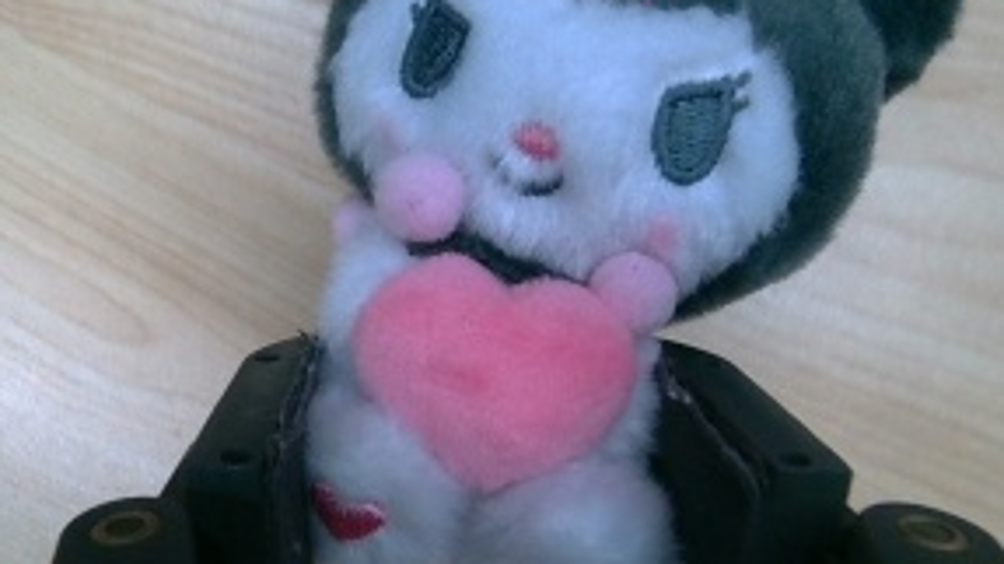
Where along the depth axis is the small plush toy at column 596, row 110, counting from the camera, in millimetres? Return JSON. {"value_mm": 72}
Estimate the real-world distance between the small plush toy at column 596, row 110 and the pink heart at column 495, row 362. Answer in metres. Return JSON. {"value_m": 0.026}
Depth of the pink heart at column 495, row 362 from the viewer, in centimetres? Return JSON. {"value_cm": 7.2}
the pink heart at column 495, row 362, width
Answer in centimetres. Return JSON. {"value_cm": 2.5}
